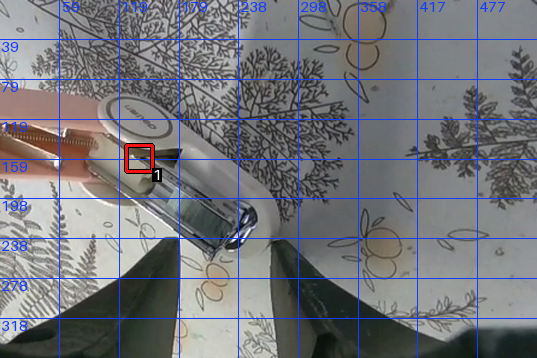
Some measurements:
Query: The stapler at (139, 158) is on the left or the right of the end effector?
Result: Left
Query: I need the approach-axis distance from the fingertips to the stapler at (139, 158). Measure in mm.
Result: About 17 mm
